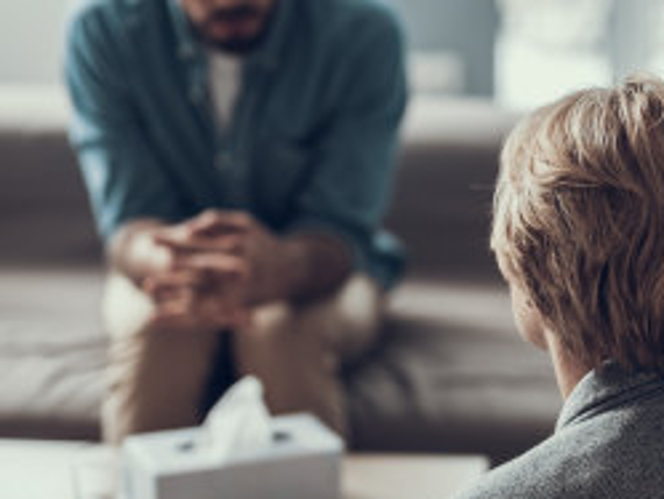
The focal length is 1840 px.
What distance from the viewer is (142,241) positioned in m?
2.50

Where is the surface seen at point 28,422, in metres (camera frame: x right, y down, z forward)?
(-0.40, 0.23, 2.46)

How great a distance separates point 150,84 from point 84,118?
11 centimetres

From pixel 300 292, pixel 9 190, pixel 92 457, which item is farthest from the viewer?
pixel 9 190

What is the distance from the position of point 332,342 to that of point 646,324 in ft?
4.56

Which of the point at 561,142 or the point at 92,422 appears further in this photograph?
the point at 92,422

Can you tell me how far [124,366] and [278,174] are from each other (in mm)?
415

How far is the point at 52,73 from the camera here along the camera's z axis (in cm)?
439

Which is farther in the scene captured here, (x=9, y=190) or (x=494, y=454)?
(x=9, y=190)

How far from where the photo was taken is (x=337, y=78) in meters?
2.63

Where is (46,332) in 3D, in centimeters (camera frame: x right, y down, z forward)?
(-41, 12, 270)

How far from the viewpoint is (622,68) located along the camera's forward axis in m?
4.69

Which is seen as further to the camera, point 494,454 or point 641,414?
point 494,454

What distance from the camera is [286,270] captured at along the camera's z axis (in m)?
2.47

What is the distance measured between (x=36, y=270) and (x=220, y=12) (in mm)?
688

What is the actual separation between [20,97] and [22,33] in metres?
1.29

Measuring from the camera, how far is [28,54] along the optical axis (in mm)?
4373

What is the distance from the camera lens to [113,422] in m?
2.39

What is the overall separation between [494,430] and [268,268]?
1.21ft

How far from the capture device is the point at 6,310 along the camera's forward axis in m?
2.81

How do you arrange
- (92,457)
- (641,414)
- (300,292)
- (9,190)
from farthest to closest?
(9,190)
(300,292)
(92,457)
(641,414)

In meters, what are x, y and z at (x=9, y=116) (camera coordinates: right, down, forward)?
(-0.53, -0.22, 3.05)

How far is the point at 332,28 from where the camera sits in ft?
8.67
